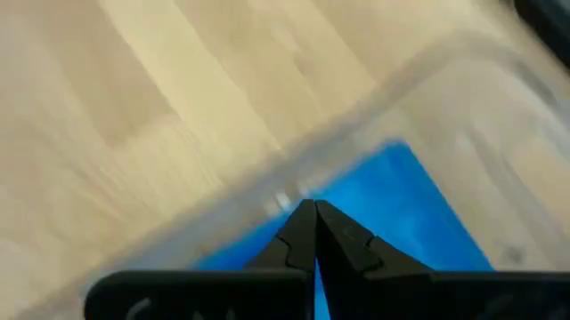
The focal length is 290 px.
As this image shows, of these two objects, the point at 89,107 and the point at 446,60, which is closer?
the point at 89,107

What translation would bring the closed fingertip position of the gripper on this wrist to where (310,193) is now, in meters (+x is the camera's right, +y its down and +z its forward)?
(0.006, 0.003, 0.094)

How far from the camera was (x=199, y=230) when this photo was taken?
0.610 feet

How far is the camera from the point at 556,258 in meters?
0.219

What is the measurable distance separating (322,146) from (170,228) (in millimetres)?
118

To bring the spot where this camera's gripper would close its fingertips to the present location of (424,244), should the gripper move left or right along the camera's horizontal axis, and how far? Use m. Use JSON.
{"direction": "right", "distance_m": 0.088}

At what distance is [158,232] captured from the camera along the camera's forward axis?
7.17 inches

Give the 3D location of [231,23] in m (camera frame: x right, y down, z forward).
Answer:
(-0.044, -0.110, 0.226)

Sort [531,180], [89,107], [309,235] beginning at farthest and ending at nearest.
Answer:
1. [531,180]
2. [89,107]
3. [309,235]

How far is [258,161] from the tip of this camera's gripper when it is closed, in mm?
100

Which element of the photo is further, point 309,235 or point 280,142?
point 280,142

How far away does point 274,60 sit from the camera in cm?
22.4

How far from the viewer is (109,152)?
189 millimetres

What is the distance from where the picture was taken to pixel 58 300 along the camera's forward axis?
6.51 inches

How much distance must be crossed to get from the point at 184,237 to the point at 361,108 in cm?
15.8

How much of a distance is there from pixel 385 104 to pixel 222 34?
5.47 inches

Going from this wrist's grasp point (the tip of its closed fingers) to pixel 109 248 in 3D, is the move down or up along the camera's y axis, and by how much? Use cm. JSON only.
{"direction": "down", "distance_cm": 3.4}

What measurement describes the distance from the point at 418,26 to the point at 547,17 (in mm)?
130

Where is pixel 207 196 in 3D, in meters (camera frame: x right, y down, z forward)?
(-0.052, 0.022, 0.192)

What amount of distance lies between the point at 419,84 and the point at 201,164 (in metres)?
0.185

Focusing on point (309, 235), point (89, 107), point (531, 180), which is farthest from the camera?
point (531, 180)

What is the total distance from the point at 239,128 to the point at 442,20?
0.689 ft

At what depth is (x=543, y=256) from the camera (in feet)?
0.714

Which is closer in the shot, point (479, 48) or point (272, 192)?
point (272, 192)

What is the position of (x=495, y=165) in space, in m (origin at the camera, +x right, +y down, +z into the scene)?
(0.168, 0.003, 0.230)

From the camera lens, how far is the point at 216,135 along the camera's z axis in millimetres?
203

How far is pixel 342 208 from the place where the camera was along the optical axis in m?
0.203
